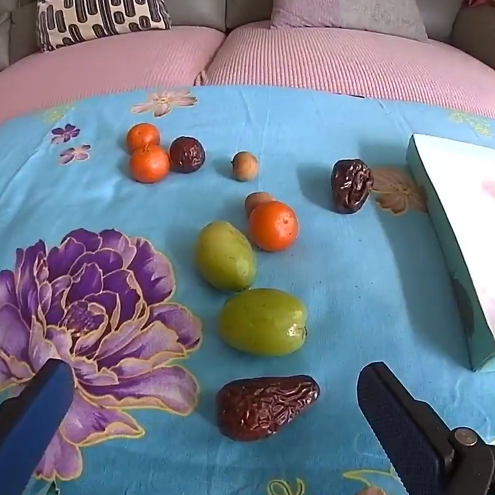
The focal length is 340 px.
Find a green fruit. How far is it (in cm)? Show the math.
Position in the image: (261, 320)
Endpoints: (218, 320), (305, 323)
Span in pixels = √((305 - 218)² + (323 - 320)²) = 87 px
Actual span ≈ 4.8 cm
Distance = focal length × actual span / span in pixels = 340 × 4.8 / 87 = 18.8 cm
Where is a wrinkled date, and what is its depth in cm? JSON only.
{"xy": [255, 408], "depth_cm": 15.2}
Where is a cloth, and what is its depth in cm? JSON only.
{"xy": [44, 255], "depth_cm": 25.4}
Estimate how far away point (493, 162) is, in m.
0.267
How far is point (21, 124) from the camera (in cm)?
42.5
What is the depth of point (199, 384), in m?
0.184
